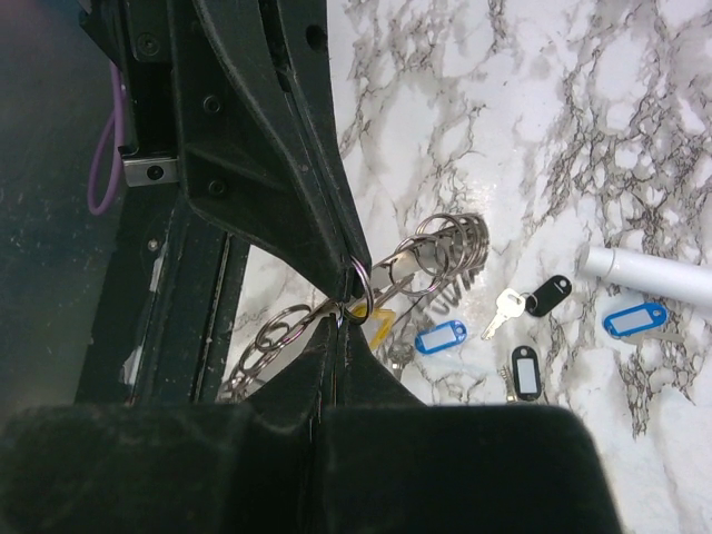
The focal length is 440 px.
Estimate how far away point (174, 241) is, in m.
0.47
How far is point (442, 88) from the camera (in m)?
0.46
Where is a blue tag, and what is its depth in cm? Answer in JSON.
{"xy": [448, 334], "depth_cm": 40.5}
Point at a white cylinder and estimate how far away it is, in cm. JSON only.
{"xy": [685, 283], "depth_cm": 35.9}
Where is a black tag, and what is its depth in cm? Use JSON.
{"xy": [545, 299], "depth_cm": 39.7}
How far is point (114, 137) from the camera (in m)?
0.50
